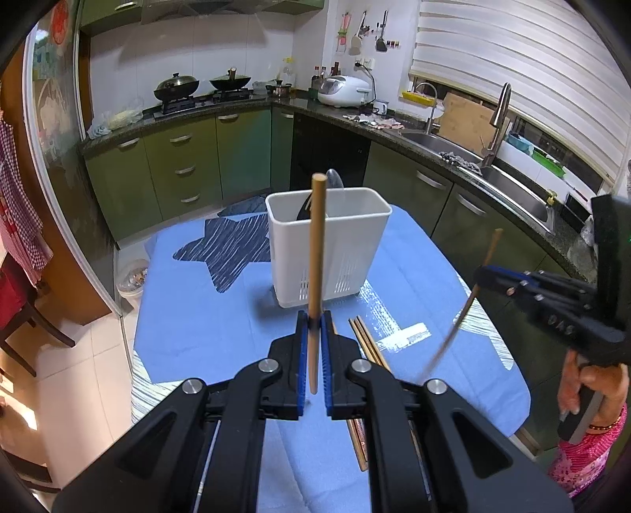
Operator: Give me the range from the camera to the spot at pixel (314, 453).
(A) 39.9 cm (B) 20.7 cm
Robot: B
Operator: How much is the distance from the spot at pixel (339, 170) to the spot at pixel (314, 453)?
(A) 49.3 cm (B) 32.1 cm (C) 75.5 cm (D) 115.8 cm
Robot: D
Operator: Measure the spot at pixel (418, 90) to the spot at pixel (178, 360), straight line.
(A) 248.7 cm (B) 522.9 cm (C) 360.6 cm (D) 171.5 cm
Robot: D
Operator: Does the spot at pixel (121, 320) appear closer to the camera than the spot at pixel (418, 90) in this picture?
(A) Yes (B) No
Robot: A
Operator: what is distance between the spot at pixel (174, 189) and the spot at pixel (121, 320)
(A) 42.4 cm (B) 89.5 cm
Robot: B
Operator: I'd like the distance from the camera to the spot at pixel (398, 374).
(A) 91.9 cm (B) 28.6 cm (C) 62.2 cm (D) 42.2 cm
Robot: B
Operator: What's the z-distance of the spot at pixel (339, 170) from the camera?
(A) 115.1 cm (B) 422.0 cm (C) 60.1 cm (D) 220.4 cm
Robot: A
